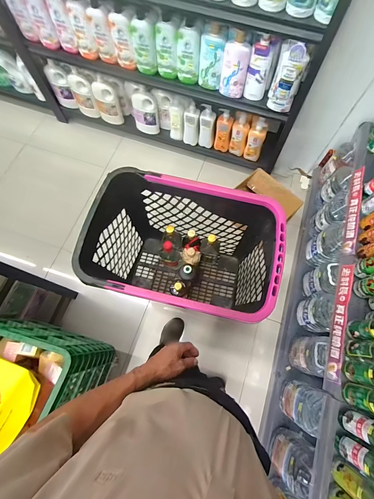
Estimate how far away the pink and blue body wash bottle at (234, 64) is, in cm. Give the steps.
Edges: (241, 30), (228, 97)
Actual size ≈ 30.4 cm
Apparent size = sqrt((241 - 228)^2 + (97 - 30)^2) = 68 px
Focal length ≈ 250 px
Depth = focal length * actual size / apparent size = 250 * 30.4 / 68 = 111.8 cm
